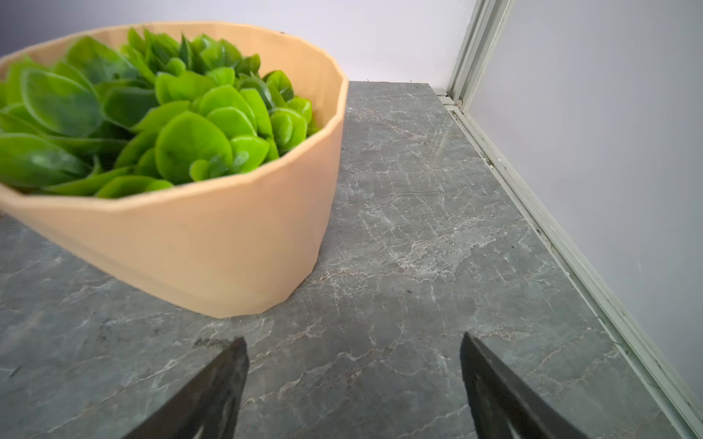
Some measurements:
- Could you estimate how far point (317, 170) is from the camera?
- 92 mm
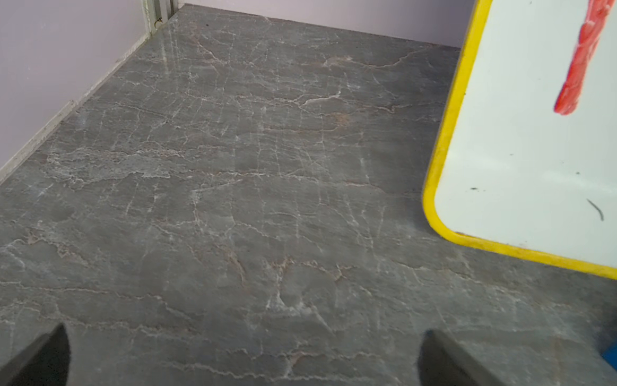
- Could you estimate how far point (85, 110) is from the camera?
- 273 mm
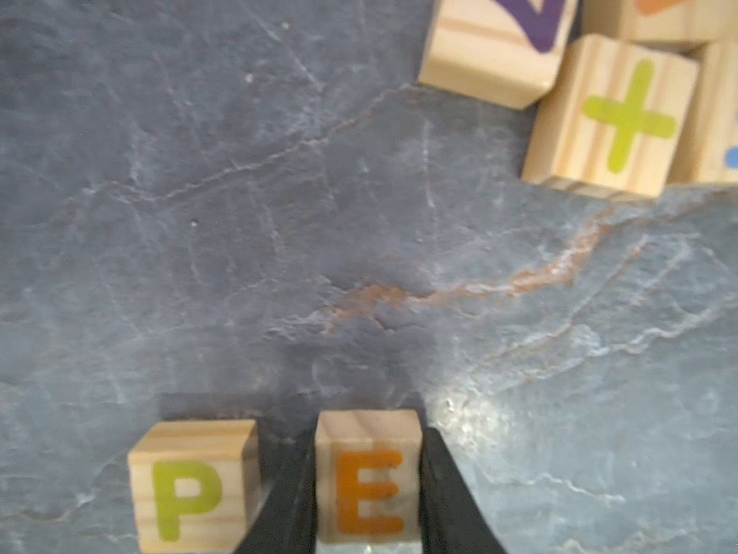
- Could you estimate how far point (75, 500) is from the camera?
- 95 mm
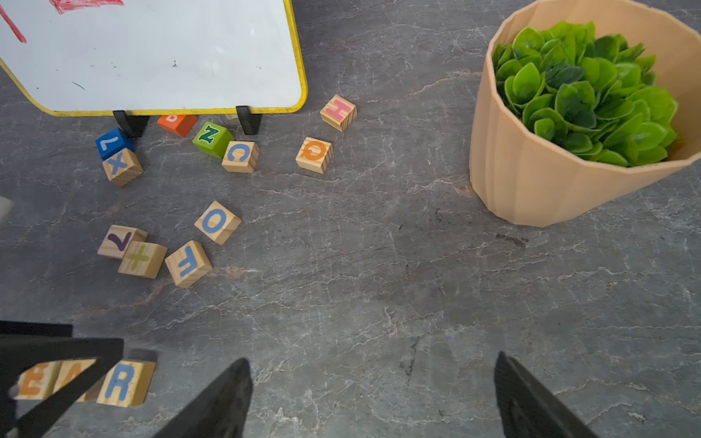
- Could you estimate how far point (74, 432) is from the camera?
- 252 mm
